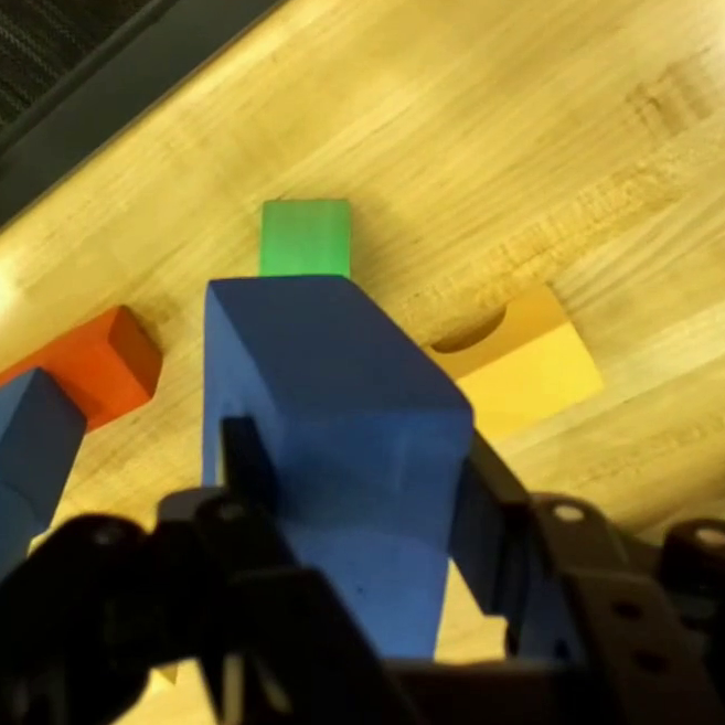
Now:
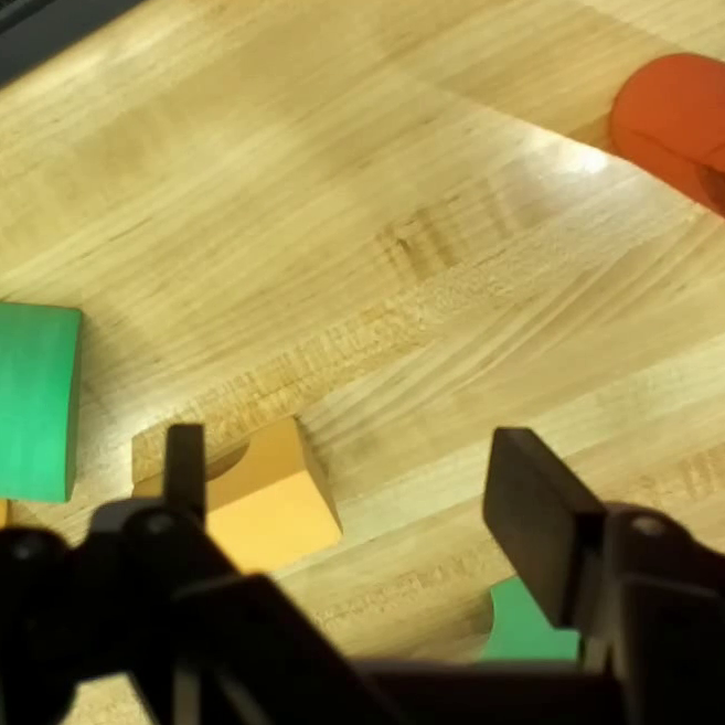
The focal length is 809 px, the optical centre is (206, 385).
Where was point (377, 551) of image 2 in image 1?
[630, 413]
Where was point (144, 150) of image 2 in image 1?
[404, 45]
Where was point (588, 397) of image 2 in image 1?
out of view
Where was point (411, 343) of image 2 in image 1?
[662, 200]
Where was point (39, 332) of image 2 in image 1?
[316, 223]
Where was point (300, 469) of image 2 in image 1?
[563, 322]
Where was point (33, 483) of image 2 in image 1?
hidden
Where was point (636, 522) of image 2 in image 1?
on the gripper
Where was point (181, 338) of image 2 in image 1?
[438, 217]
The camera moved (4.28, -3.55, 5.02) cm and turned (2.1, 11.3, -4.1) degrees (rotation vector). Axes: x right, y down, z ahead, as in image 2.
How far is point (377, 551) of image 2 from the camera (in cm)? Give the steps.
Same point in image 1: (630, 413)
Lens distortion: small
Corrected for the turn = (630, 413) rotated by (-2.1, -11.3, 4.1) degrees = (441, 462)
Shift in y = 462 - 551 = -89 px
Pixels from centre = 462 - 385 = 77 px
Depth = (focal length * move down - pixels from centre * move ahead) / shift = (809 * (-3.55) - 77 * 5.02) / (-89) = (-2871.95 - 386.54) / (-89) = -3258.49 / (-89) = 36.6 cm
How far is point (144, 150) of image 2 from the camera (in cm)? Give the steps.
Same point in image 1: (404, 45)
Lens distortion: small
Corrected for the turn = (404, 45) rotated by (-2.1, -11.3, 4.1) degrees = (261, 98)
Shift in x = 261 - 144 = 117 px
Pixels from centre = 261 - 206 = 55 px
Depth = (focal length * move right - pixels from centre * move ahead) / shift = (809 * 4.28 - 55 * 5.02) / 117 = (3462.52 - 276.1) / 117 = 3186.42 / 117 = 27.2 cm
